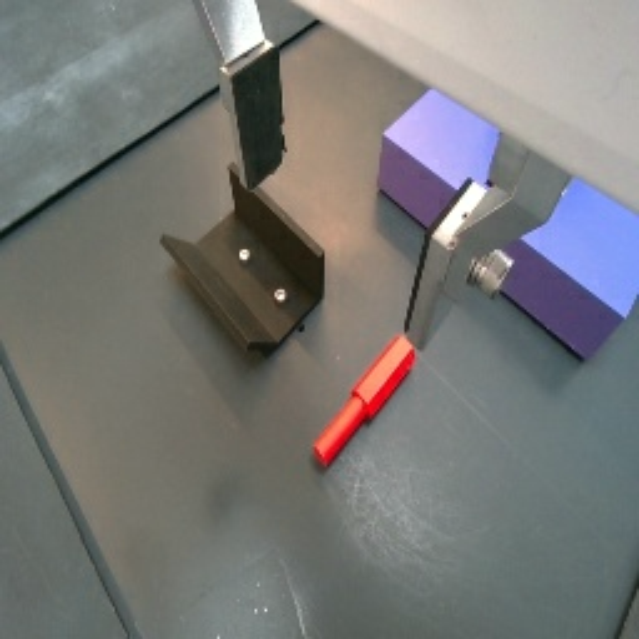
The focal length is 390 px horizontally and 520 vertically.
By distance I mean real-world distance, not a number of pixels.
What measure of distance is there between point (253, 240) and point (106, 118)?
0.208 metres

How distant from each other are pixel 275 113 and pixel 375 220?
9.78 inches

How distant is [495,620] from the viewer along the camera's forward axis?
0.248 meters

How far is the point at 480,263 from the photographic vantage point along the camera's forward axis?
0.346 ft

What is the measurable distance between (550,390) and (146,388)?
1.087ft

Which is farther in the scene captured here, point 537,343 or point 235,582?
point 537,343

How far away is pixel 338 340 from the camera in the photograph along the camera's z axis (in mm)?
337

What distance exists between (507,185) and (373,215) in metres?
0.314

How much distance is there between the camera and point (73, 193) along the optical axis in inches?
16.34

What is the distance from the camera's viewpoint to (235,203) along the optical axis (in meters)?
0.385

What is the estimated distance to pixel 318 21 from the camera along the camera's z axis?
56.2cm

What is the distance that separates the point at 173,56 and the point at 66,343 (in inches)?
11.16

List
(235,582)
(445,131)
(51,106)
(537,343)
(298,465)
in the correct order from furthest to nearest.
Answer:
(51,106) > (445,131) > (537,343) > (298,465) > (235,582)

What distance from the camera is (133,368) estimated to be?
32.6cm

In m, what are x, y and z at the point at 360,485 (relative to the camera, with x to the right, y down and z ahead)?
(0.035, 0.092, 0.285)

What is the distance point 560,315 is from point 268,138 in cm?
27.7

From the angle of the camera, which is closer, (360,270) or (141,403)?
(141,403)

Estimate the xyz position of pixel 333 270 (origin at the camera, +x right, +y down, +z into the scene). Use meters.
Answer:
(0.020, -0.034, 0.369)

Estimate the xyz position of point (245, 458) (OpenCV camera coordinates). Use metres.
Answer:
(-0.050, 0.079, 0.294)

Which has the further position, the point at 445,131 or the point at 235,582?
the point at 445,131

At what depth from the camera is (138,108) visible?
1.448ft

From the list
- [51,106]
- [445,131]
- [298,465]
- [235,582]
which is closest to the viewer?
[235,582]

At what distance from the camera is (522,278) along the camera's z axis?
33.0 cm
